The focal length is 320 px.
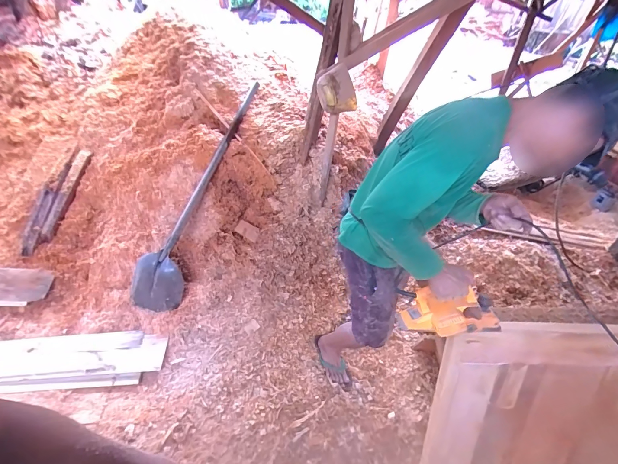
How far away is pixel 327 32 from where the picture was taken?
158.5 centimetres

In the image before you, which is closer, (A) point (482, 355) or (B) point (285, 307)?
(A) point (482, 355)

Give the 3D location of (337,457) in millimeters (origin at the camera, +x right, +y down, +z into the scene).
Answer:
(111, 883, 1237)

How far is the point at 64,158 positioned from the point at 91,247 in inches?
24.08

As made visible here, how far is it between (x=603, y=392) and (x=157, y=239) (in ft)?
6.283

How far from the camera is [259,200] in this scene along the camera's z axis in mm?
1712

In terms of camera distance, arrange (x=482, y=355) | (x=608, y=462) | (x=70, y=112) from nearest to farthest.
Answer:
(x=482, y=355) < (x=608, y=462) < (x=70, y=112)

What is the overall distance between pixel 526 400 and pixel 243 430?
1046 mm

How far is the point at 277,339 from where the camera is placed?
1.531 meters

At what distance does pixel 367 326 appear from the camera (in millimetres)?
1135

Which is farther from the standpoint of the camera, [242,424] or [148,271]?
[148,271]

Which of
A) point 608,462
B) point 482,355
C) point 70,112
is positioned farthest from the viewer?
point 70,112

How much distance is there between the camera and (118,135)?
1796 mm

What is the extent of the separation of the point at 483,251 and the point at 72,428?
2.322m

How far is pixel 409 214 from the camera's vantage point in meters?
0.778

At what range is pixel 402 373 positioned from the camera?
1500 millimetres

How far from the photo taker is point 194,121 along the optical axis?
1.727 metres

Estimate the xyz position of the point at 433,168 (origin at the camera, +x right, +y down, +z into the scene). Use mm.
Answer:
(287, -146, 725)

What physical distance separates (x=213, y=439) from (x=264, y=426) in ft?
0.677

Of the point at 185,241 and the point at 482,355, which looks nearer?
the point at 482,355

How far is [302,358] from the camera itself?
148.7 centimetres

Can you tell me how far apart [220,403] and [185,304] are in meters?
0.497

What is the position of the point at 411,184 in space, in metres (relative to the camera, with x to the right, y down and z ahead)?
(0.242, -0.112, 0.746)
